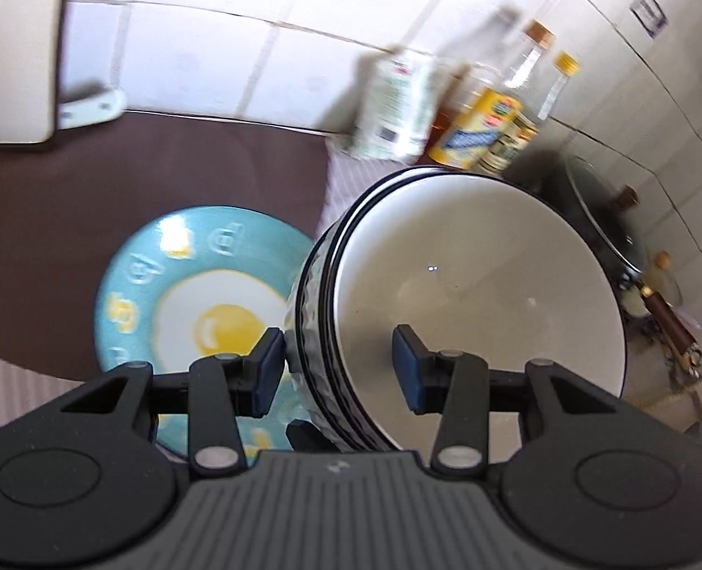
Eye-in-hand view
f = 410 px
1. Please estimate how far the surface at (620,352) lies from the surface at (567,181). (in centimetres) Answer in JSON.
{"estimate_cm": 54.0}
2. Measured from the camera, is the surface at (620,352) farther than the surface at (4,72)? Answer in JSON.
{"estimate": false}
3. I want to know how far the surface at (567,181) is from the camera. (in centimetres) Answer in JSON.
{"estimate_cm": 59.2}
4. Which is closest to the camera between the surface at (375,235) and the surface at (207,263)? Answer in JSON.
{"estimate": "surface at (375,235)"}
